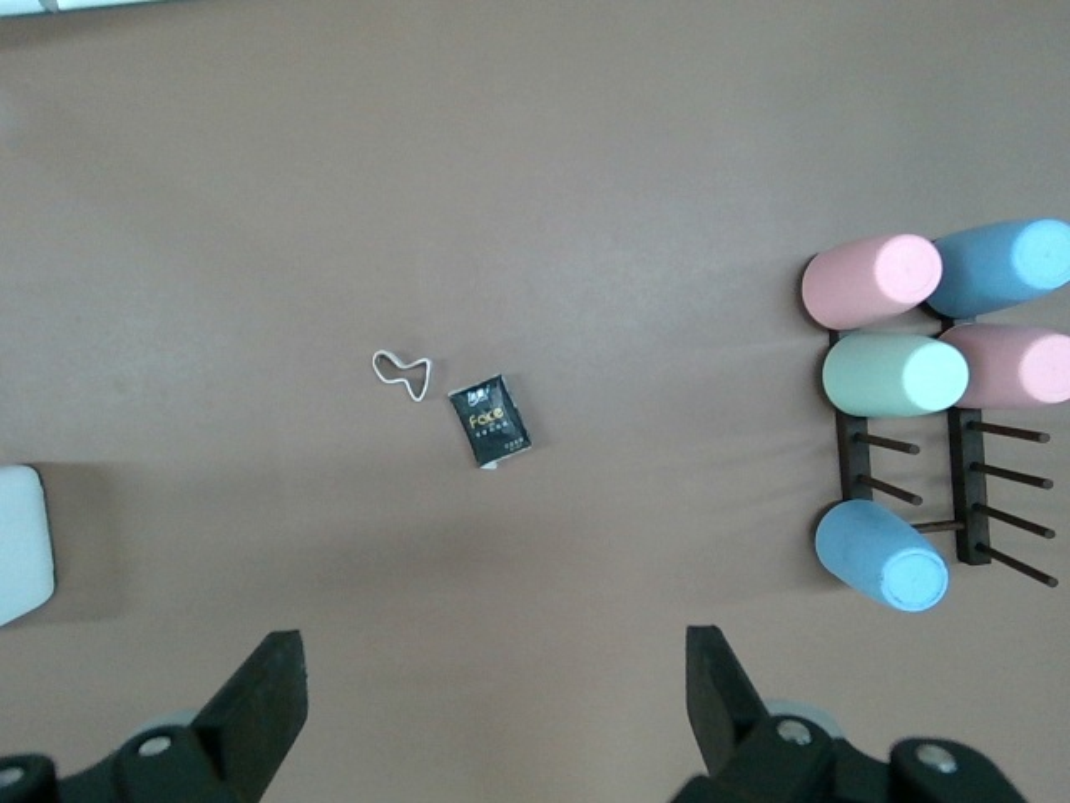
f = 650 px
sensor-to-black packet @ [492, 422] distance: 59.6cm
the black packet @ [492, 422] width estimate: 5.1cm
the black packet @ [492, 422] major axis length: 7.2cm
